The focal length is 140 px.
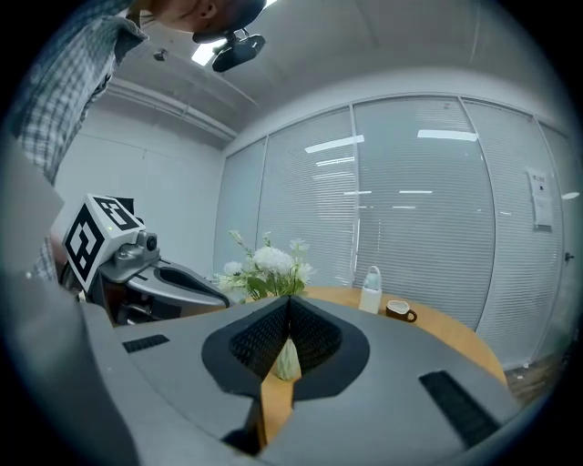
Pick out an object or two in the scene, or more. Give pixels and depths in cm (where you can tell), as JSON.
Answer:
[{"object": "pale ribbed vase", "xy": [286, 359]}, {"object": "flowers", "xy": [263, 266], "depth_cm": 21.7}]

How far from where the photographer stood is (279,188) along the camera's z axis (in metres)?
1.42

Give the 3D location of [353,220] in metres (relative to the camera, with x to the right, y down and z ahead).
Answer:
(0.466, -0.072, 0.976)

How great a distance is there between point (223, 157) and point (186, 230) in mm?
1484

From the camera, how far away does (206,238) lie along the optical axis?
2117mm

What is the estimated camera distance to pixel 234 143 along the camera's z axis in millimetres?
2082

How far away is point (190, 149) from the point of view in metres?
1.84

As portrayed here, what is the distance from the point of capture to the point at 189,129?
1.75 m

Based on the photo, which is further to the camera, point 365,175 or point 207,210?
point 207,210

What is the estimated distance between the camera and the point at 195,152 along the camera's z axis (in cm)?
190.9

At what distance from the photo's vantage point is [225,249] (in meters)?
1.95

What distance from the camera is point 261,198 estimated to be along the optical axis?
155.7cm

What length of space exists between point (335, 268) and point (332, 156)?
0.96 m

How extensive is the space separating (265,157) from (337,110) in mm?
977

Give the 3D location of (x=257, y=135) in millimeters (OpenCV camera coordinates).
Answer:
(-498, -1382, 1729)

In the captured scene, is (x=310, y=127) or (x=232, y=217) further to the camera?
(x=232, y=217)

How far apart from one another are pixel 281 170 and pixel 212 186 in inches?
58.94

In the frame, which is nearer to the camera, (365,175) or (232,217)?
(365,175)
